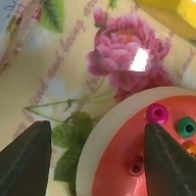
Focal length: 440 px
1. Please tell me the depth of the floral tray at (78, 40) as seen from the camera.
6.3 inches
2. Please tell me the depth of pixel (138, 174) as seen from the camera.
6.0 inches
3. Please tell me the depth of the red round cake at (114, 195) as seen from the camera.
6.1 inches
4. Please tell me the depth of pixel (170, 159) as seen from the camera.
4.2 inches
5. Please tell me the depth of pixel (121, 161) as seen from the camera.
6.0 inches
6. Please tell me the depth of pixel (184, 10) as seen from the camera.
5.6 inches
